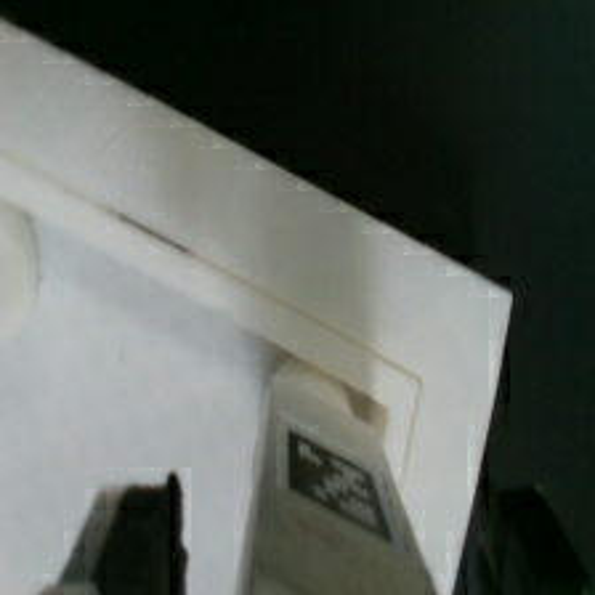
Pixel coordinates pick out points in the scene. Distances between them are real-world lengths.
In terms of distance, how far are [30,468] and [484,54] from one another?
17.8 cm

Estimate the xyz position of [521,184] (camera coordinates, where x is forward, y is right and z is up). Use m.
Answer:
(0.144, 0.075, 0.021)

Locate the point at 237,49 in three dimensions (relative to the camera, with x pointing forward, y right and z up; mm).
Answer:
(141, -22, 46)

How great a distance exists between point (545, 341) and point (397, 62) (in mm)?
76

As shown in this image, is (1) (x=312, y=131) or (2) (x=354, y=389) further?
(1) (x=312, y=131)

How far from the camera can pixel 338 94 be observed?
0.14 meters

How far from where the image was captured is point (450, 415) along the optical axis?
0.399 ft

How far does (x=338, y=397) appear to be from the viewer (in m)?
0.12

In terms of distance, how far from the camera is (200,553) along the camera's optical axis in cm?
15.3

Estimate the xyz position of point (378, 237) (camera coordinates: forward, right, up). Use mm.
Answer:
(118, 22, 9)

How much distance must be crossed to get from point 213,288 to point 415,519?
0.07 meters

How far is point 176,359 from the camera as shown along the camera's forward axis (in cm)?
14.8

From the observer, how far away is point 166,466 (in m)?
0.15

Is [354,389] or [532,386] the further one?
[532,386]

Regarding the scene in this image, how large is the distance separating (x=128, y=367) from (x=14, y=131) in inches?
2.16

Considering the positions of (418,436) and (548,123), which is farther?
(548,123)

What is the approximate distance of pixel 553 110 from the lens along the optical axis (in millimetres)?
143

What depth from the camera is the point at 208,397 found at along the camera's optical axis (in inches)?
5.86

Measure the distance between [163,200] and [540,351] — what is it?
0.13m

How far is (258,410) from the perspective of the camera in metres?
0.15

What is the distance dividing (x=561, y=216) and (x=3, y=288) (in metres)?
0.19
